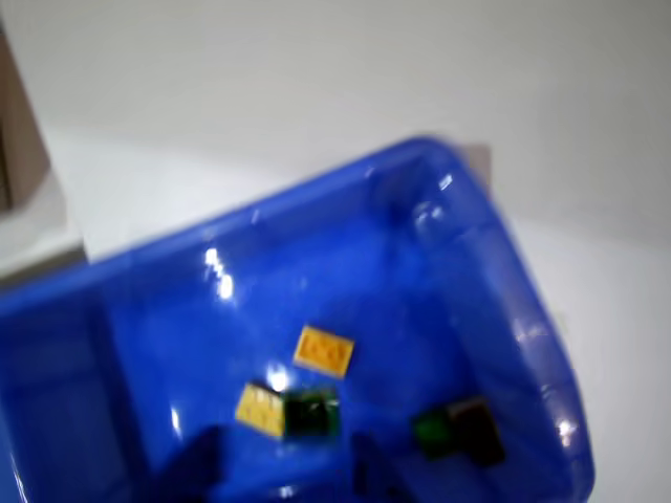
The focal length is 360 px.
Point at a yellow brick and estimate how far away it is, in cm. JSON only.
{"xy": [322, 351], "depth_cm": 18.7}
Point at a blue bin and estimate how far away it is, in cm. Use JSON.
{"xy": [131, 351], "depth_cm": 20.3}
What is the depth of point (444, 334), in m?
0.188
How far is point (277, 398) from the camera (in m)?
0.189
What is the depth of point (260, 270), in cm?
19.9
